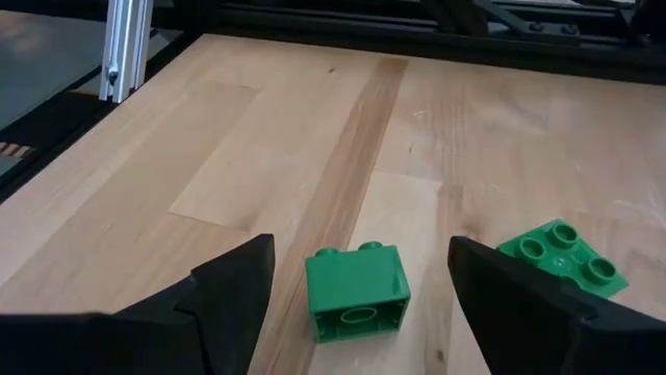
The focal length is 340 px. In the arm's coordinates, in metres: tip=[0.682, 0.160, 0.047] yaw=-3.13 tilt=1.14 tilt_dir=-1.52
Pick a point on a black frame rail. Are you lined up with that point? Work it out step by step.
Black frame rail: at (417, 25)
Going straight down, the gripper lands at: (368, 257)
Error right in the picture ~ 0.050 m
Error up in the picture ~ 0.203 m
Picture right, in the arm's axes = (cos(yaw), sin(yaw)) = (cos(-3.13), sin(-3.13)) = (-1.000, -0.012)
Picture up, in the arm's axes = (-sin(yaw), cos(yaw)) = (0.012, -1.000)
Move = error right * picture right + error up * picture up = 0.050 * (-1.000, -0.012) + 0.203 * (0.012, -1.000) = (-0.048, -0.204) m
Target = tip + move = (0.682, 0.160) + (-0.048, -0.204) = (0.634, -0.044) m
Length of the move = sqrt((-0.048)**2 + (-0.204)**2) = 0.210 m
Lined up (within 0.02 m)? 0.210 >= 0.02, so no
